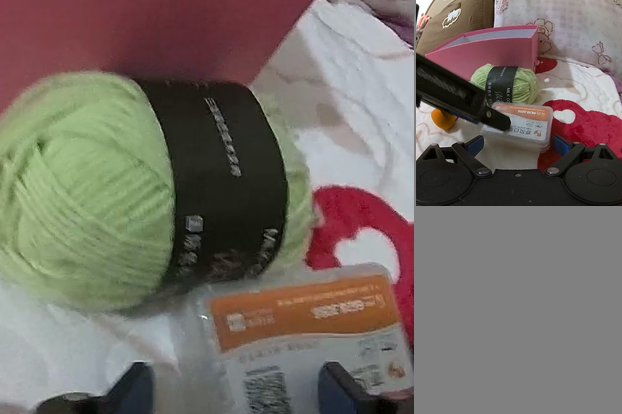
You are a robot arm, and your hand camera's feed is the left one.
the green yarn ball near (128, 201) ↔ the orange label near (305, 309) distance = 7.5 centimeters
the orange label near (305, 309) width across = 1.8 centimeters
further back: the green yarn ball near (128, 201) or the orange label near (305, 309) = The orange label
